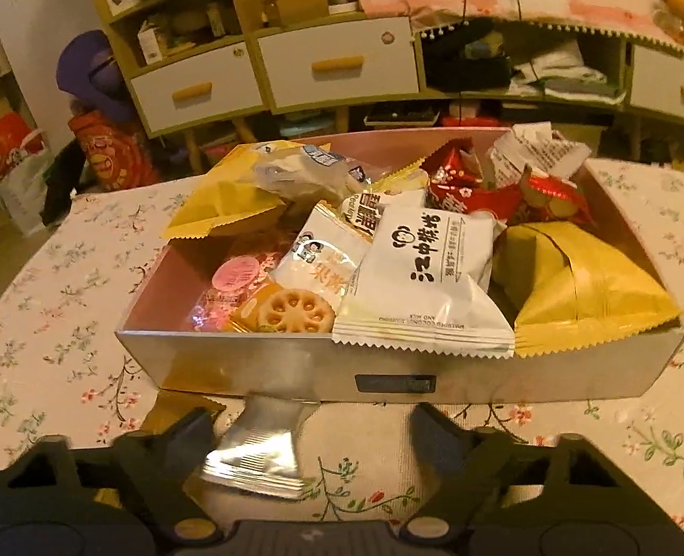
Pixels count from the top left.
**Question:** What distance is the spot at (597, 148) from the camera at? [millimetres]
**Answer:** 914 millimetres

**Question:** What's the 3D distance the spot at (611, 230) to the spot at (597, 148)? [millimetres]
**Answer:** 1001 millimetres

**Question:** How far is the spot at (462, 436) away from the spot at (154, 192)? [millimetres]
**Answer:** 403 millimetres

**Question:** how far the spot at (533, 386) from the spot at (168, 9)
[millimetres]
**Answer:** 1243 millimetres

